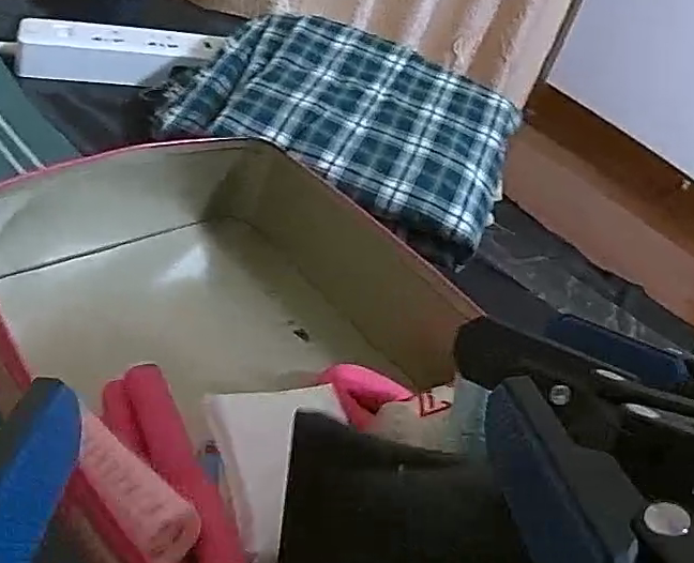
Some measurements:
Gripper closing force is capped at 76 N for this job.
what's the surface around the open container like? dark, black-looking covering
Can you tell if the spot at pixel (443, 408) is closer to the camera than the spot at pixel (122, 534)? Nope.
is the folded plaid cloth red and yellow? no, it's green, white and dark blue
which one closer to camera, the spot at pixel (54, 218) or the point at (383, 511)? point at (383, 511)
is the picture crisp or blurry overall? blurry
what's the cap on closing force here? The closing force is capped at 76 N.
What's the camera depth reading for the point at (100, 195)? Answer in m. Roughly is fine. 0.29
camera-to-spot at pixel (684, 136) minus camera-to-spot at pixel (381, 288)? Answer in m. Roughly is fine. 2.00
